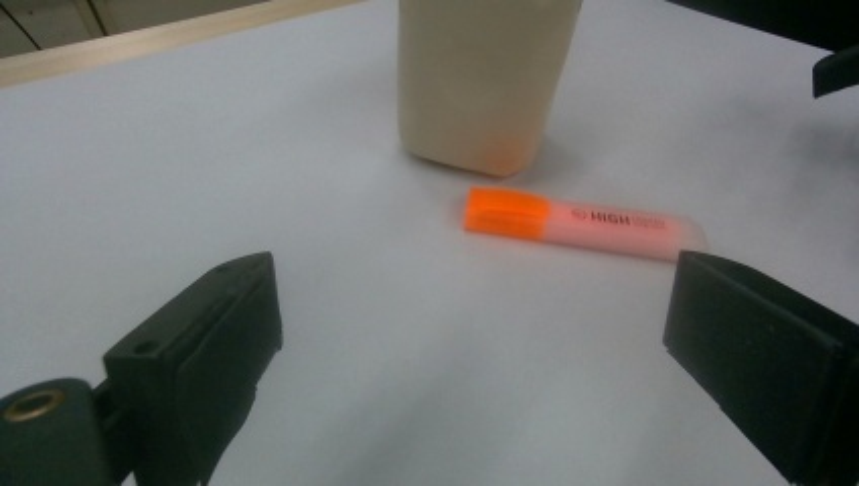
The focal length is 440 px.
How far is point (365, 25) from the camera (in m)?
0.39
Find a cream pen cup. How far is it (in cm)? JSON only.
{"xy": [485, 47], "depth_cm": 19.4}
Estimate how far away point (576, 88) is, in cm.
33.7
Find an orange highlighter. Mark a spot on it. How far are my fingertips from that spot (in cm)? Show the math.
Where the fingertips would meet: pixel (467, 272), depth ≈ 11.4 cm
Orange highlighter: pixel (509, 213), depth ≈ 21.7 cm
Ahead = object depth − fingertip depth = 21.7 − 11.4 = 10.3 cm
Right of the fingertips ≈ 3.0 cm
Down from the fingertips ≈ -2.2 cm
Total distance = √(ahead² + right² + down²) = √(10.3² + 3.0² + (-2.2)²) = 11.0 cm
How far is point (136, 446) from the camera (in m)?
0.06
